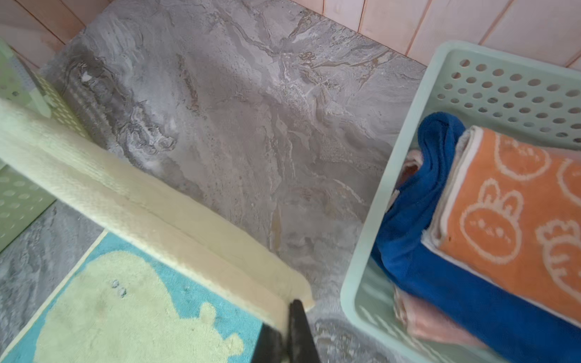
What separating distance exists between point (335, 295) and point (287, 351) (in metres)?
0.195

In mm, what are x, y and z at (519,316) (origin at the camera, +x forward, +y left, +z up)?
(201, -188, -104)

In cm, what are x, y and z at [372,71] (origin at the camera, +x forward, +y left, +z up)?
(32.6, -11.0, 14.1)

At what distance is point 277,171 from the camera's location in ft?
0.977

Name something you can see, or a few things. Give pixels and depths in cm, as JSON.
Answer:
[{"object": "orange towel", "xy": [528, 214], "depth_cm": 20.8}]

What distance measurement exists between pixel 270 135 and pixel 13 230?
35.5 cm

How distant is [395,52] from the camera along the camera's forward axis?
330mm

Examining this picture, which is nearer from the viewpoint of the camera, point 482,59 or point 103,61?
point 482,59

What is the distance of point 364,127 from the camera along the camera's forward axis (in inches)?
11.92

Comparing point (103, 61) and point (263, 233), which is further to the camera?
point (103, 61)

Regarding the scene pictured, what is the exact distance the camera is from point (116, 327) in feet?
0.862

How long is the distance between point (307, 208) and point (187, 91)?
24.7 centimetres

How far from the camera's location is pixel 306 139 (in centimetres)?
30.7

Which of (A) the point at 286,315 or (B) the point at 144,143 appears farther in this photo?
(B) the point at 144,143

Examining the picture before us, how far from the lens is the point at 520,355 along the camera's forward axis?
19.5 cm

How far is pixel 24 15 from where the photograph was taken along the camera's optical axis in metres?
0.411

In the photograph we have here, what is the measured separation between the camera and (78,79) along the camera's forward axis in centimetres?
38.8

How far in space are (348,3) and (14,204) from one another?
49.5 centimetres
